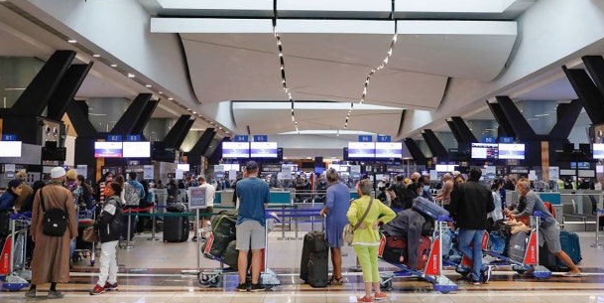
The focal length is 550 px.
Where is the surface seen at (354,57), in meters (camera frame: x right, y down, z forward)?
(1.66, -2.97, 17.42)

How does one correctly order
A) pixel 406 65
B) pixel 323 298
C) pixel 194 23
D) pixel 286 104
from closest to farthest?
pixel 323 298
pixel 194 23
pixel 406 65
pixel 286 104

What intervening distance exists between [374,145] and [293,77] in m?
4.26

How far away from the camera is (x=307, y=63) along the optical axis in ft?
61.9

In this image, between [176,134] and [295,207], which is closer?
[295,207]

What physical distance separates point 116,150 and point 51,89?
20.8 ft

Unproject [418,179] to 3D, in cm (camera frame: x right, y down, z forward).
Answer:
(258, 62, 1229)

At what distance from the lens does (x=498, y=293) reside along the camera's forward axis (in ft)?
23.5

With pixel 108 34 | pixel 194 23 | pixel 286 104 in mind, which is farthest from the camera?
pixel 286 104

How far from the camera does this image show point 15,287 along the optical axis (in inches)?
283

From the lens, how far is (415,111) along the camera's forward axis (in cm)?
3485

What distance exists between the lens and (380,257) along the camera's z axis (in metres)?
7.63

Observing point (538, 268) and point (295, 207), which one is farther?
point (295, 207)

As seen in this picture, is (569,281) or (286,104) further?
(286,104)

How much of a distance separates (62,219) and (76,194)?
4.22 m

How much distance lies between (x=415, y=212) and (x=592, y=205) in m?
12.4

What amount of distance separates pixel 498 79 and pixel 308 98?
11.6 m

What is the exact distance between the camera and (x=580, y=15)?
483 inches

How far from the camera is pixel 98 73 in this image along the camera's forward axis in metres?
16.7

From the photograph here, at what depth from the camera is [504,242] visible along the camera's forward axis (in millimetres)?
8714

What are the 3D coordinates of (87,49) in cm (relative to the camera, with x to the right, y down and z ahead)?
(-500, -239, 1289)

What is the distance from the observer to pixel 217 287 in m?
7.44

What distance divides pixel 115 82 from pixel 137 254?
931cm
